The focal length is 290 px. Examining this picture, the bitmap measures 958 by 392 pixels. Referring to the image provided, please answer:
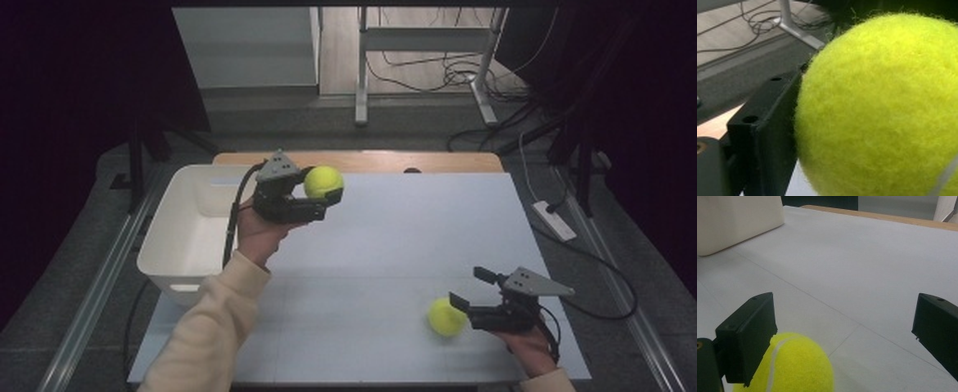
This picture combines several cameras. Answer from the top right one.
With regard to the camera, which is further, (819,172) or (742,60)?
(742,60)

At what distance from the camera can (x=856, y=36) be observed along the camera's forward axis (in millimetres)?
64

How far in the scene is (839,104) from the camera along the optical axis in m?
0.060

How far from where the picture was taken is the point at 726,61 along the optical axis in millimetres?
1832

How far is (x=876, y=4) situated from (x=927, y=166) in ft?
5.634

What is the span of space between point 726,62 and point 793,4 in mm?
796

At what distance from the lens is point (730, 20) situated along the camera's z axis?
2261 mm

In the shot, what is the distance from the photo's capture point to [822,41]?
1949 mm

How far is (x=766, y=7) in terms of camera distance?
7.940 feet

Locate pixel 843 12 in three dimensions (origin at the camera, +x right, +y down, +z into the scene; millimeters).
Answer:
(113, -563, 1948)

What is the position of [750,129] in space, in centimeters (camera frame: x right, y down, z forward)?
(-1.9, 0.8, 7.7)

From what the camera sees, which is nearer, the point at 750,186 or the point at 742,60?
the point at 750,186

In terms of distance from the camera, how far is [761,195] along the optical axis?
8.2 cm

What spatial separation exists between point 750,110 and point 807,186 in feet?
0.895

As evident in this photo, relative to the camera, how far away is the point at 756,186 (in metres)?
0.082

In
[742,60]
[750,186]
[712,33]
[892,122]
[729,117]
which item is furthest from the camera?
[712,33]

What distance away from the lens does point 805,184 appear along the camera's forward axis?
1.121ft

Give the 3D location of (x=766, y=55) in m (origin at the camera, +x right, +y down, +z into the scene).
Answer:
(-0.360, -0.260, 1.877)

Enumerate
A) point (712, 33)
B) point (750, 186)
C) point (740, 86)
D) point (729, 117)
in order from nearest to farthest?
point (750, 186), point (729, 117), point (740, 86), point (712, 33)

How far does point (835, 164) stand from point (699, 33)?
7.403ft

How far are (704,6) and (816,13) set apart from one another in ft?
2.622

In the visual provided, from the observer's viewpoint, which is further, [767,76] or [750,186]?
[767,76]
